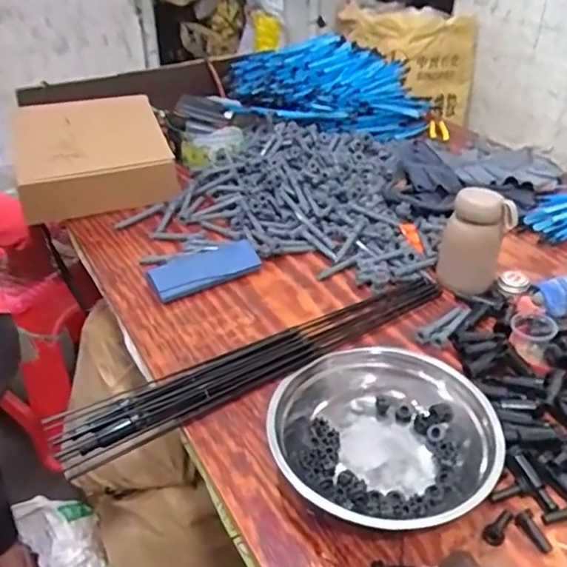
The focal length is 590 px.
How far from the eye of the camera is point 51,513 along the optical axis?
1280mm

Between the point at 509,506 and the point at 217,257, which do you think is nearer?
the point at 509,506

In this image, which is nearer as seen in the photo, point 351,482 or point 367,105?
point 351,482

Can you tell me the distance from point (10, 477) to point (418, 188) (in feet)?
3.895

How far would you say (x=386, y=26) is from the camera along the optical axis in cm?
225.5

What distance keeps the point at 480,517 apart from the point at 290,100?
984 millimetres

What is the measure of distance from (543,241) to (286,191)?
43.5cm

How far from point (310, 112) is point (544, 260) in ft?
1.852

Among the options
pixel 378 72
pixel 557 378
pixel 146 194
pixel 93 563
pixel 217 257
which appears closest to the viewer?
pixel 557 378

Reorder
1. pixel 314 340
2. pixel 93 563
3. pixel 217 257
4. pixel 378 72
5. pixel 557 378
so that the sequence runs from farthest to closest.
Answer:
pixel 378 72, pixel 93 563, pixel 217 257, pixel 314 340, pixel 557 378

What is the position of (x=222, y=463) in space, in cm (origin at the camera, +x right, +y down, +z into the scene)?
(-6.4, 18.8, 61.1)

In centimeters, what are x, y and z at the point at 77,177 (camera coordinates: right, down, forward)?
(-35.3, -18.2, 100.5)

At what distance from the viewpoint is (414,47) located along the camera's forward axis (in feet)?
7.163

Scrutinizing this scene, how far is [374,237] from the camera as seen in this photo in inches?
36.42

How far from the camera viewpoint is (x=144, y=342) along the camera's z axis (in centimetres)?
77.0

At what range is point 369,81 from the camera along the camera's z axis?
1.318 meters

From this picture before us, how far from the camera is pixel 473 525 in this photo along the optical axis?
0.552 m

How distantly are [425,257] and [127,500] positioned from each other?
67.4 cm

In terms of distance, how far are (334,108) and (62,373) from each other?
0.876 m

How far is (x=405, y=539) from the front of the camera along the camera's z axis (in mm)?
543

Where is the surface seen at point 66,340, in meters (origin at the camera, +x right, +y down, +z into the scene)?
(-0.494, 0.129, 1.338)

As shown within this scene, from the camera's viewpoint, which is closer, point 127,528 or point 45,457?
point 127,528

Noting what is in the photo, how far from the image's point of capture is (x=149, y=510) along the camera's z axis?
102.4cm
